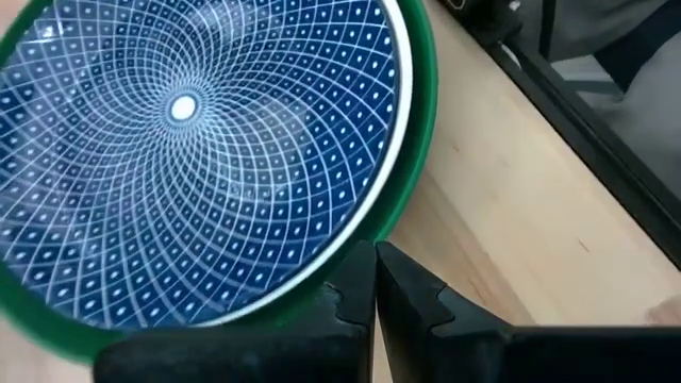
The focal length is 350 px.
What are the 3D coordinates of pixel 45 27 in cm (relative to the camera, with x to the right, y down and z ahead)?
(-17.1, -9.6, 19.6)

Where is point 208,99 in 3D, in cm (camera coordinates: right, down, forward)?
(-7.3, -5.1, 18.5)

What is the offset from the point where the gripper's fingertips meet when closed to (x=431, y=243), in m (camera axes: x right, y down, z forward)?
(0.033, 0.005, 0.059)

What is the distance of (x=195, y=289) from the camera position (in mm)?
148

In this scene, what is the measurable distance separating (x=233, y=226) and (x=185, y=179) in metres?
0.039

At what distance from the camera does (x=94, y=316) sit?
0.488 feet

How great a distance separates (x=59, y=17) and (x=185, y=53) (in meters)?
0.080

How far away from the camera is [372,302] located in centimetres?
6.7

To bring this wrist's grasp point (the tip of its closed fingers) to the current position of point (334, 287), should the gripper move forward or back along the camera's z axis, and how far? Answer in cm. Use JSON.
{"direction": "back", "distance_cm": 3.8}

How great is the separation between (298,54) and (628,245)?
17.9 centimetres

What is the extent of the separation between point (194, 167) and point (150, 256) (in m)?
0.048

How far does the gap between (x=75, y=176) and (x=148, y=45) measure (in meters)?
0.083

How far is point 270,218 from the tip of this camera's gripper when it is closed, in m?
0.062

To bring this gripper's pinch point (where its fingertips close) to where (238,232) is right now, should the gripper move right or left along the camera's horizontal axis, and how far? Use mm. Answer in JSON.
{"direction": "left", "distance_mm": 58}

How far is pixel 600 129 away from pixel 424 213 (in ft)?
0.311

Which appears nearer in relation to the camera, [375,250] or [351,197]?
[375,250]

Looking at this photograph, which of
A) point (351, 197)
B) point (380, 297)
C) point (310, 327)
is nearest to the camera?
point (310, 327)

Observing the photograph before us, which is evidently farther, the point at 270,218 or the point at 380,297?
the point at 270,218

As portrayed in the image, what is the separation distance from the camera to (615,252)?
0.154 metres

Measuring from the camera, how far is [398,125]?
14.1 centimetres

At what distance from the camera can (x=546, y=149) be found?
6.70 inches

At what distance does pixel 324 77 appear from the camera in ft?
0.547

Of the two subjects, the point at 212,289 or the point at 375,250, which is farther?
the point at 212,289

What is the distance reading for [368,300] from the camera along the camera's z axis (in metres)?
0.067

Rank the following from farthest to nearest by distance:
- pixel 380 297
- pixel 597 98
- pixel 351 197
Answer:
pixel 597 98 > pixel 351 197 > pixel 380 297

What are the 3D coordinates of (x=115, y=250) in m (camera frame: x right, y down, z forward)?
(-0.109, 0.027, 0.163)

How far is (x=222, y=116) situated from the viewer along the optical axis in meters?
0.180
